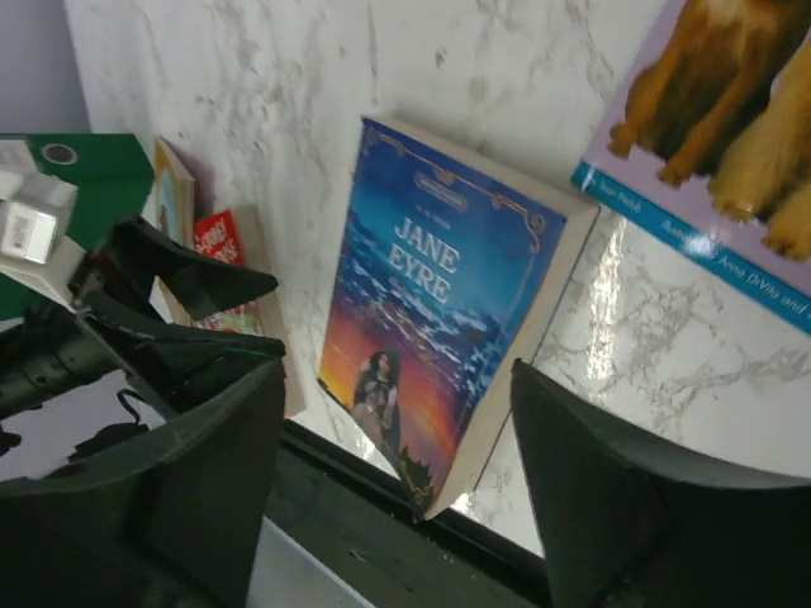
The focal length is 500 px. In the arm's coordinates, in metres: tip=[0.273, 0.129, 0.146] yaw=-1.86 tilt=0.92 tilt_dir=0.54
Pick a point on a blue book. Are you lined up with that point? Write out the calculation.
Blue book: pixel (460, 250)
Spot straight below the gripper: (593, 285)
Gap right in the image ≈ -0.060 m
Gap up in the image ≈ 0.015 m
Image right, in the arm's axes = (cos(yaw), sin(yaw)) = (cos(-1.86), sin(-1.86)) = (-0.285, -0.958)
Image up, in the arm's axes = (-sin(yaw), cos(yaw)) = (0.958, -0.285)
Move = gap right × image right + gap up × image up = -0.060 × (-0.285, -0.958) + 0.015 × (0.958, -0.285) = (0.031, 0.053) m
Target = tip + move = (0.273, 0.129) + (0.031, 0.053) = (0.304, 0.182) m
Distance to move = √(0.031² + 0.053²) = 0.061 m
Lined up (within 0.02 m)? 0.061 ≥ 0.02, so no
